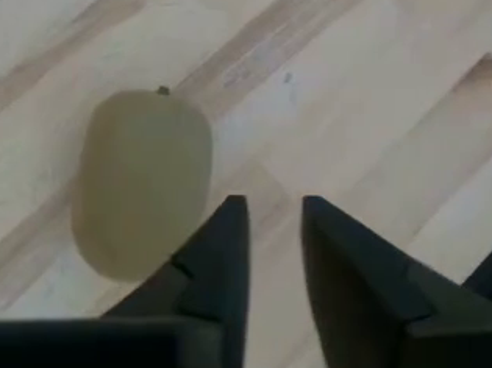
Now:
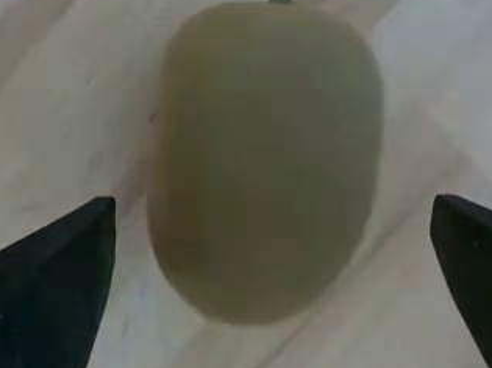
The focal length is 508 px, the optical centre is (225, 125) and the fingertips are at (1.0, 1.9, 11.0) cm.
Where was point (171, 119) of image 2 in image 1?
[90, 156]
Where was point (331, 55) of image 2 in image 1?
[180, 124]
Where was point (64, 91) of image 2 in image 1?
[28, 131]
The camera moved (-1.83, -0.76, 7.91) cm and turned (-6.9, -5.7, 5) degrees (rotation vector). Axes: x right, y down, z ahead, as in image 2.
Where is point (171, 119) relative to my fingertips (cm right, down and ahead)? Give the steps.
Match in image 1: (90, 156)
Lens distortion: small
Without the rotation = (90, 156) rotated by (6.9, 5.7, -5) degrees = (144, 104)
Disparity in x = 144 − 171 = -27 px
Pixels from centre = 144 − 225 = -81 px
Depth = (focal length × move right − pixels from centre × move ahead) ÷ disparity = (508 × (-1.83) − (-81) × 7.91) ÷ (-27) = (-929.64 − (-640.71)) ÷ (-27) = -288.93 ÷ (-27) = 10.7 cm
Right of the camera = (x − centre x) × depth ÷ focal length = (171 − 225) × 10.7 ÷ 508 = -1.1 cm
Down from the camera = (y − centre y) × depth ÷ focal length = (119 − 125) × 10.7 ÷ 508 = -0.1 cm
From the fingertips = (right, down, depth) − fingertips = (-1.1, -0.1, 10.7) − (1.0, 1.9, 11.0) = (-2.1, -2.0, -0.3) cm
Between the fingers? no
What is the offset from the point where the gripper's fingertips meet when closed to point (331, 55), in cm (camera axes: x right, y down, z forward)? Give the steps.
Match in image 1: (180, 124)
Lens distortion: small
Without the rotation = (180, 124) rotated by (6.9, 5.7, -5) degrees = (228, 64)
Disparity in x = 228 − 331 = -103 px
Pixels from centre = 228 − 225 = 3 px
Depth = (focal length × move right − pixels from centre × move ahead) ÷ disparity = (508 × (-1.83) − 3 × 7.91) ÷ (-103) = (-929.64 − 23.73) ÷ (-103) = -953.37 ÷ (-103) = 9.3 cm
Right of the camera = (x − centre x) × depth ÷ focal length = (331 − 225) × 9.3 ÷ 508 = 1.9 cm
Down from the camera = (y − centre y) × depth ÷ focal length = (55 − 125) × 9.3 ÷ 508 = -1.3 cm
From the fingertips = (right, down, depth) − fingertips = (1.9, -1.3, 9.3) − (1.0, 1.9, 11.0) = (0.9, -3.2, -1.7) cm
Between the fingers? no
